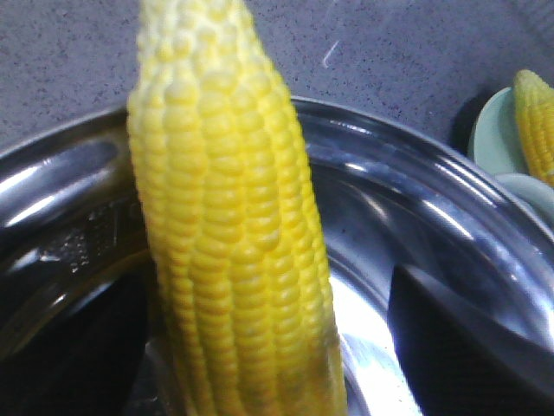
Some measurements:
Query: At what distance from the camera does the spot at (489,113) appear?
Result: 13.2 inches
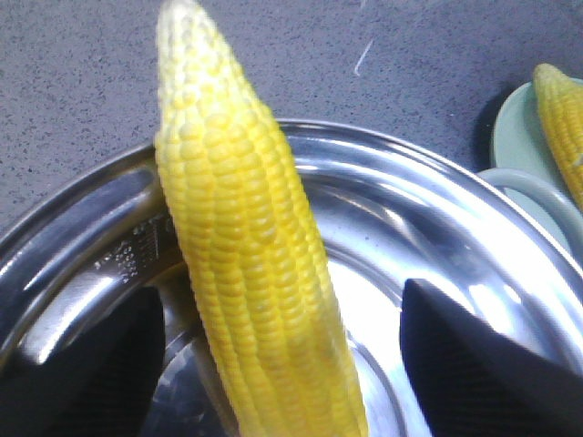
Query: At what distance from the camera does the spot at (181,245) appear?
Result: 5.2 inches
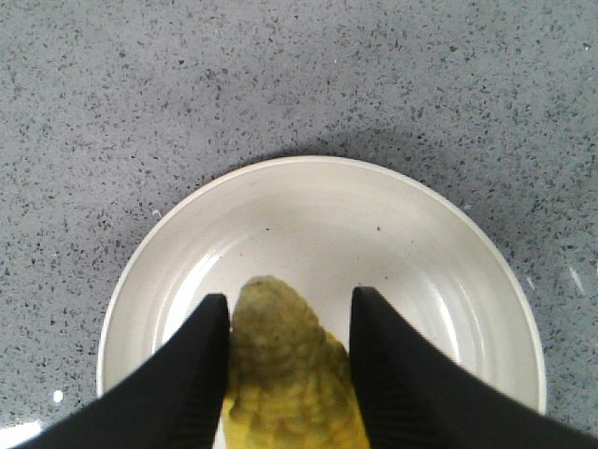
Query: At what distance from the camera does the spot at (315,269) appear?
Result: 8.6 inches
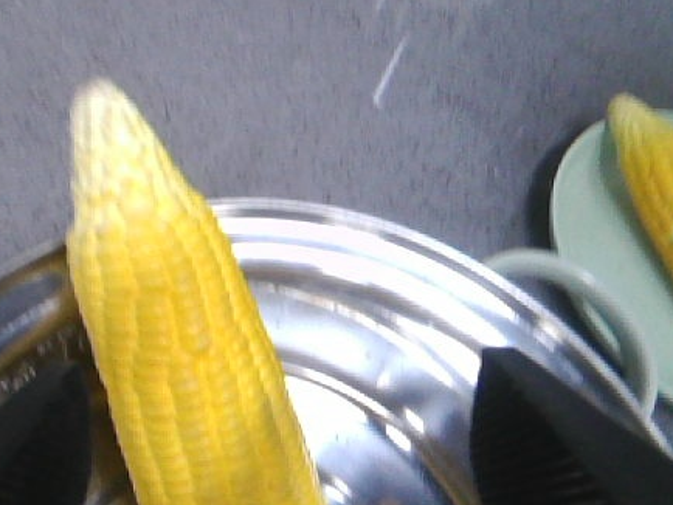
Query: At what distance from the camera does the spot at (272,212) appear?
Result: 9.2 inches
